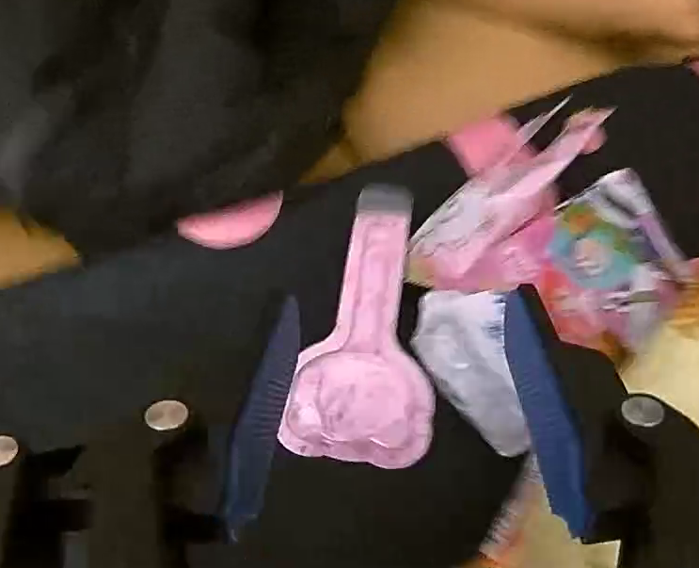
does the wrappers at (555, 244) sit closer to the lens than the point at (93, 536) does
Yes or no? no
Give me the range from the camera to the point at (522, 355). It's roughly 0.106 m from the lens.
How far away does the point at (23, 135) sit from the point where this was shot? About 0.235 m.
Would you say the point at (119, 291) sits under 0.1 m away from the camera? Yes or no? no
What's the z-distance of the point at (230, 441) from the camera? 0.077 m or so.
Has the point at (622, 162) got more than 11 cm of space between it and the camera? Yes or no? yes
